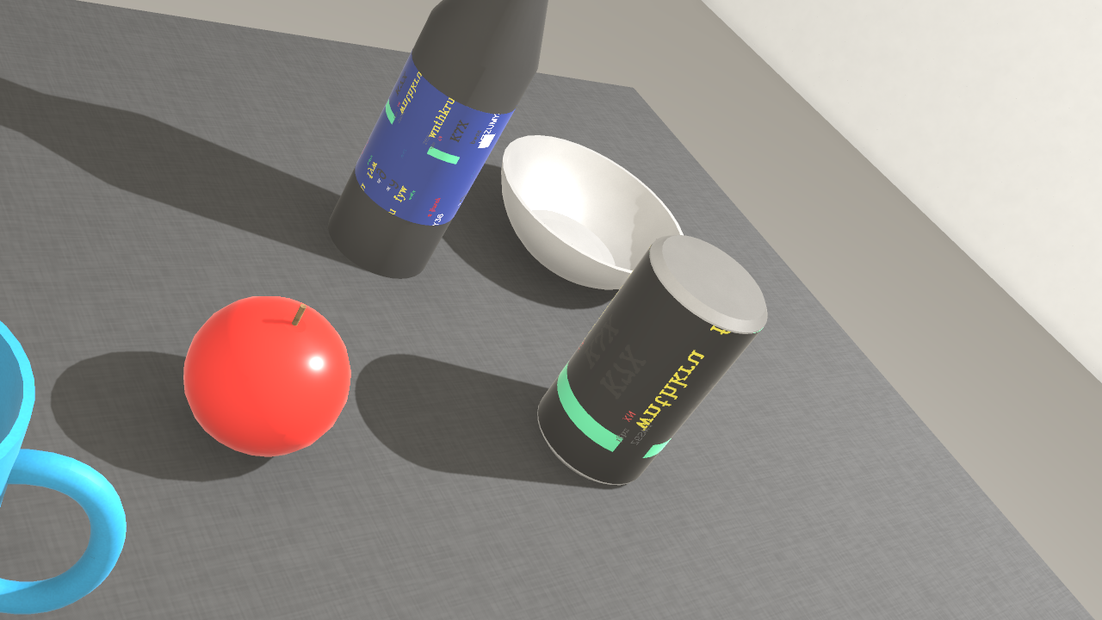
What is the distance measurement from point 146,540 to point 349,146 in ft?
1.084

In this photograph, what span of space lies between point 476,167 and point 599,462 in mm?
166

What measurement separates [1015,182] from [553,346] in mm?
3305

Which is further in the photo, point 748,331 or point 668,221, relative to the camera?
point 668,221

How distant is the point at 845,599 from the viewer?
1.970 feet

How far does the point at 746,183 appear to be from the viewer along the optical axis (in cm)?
319.5

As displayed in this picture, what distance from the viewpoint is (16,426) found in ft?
0.977

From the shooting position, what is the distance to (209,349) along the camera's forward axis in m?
0.439

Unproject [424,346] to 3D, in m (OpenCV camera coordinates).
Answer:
(-0.066, 0.019, 0.582)

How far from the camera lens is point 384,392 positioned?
1.774 feet

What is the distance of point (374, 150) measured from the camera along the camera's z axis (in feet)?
1.893

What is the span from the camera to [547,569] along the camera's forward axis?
50.8cm

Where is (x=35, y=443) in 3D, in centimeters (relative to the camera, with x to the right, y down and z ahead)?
(-19.7, 5.1, 42.4)

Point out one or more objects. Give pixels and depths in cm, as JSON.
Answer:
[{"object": "can", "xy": [651, 359], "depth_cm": 51.9}]

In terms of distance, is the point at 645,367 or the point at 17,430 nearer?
the point at 17,430

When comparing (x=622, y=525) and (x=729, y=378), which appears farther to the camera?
(x=729, y=378)

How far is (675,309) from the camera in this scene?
504 millimetres

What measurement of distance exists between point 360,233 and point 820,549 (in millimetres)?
310
